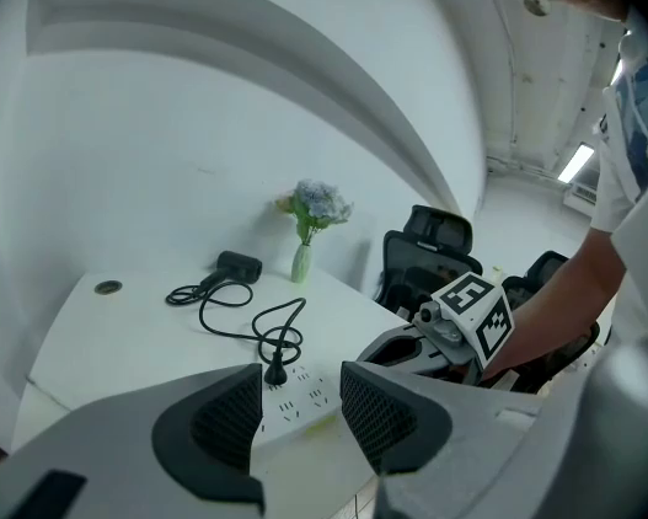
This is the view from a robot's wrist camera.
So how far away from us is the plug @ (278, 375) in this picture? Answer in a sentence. Seen from the camera, the plug @ (278, 375) lies at a depth of 194 mm.
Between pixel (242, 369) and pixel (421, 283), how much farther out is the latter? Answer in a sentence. The distance from the camera to pixel (421, 283) minus the distance to pixel (242, 369) comes out to 840 mm.
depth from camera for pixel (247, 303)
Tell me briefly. The distance between the lens and pixel (247, 303) is 411 mm.
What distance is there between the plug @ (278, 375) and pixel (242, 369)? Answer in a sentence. Taking depth into account, the plug @ (278, 375) and pixel (242, 369) are 131 mm apart.
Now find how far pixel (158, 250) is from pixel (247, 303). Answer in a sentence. Pixel (158, 250) lies at a distance from pixel (247, 303) of about 303 mm.
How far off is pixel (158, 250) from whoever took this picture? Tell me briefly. The camera depth at pixel (158, 250) is 397 mm.
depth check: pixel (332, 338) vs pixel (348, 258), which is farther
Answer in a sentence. Of pixel (332, 338) and pixel (348, 258), the more distant from the viewpoint is pixel (348, 258).
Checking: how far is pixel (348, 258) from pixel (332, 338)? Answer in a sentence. A string stretched from pixel (348, 258) to pixel (332, 338) would measure 658 mm.
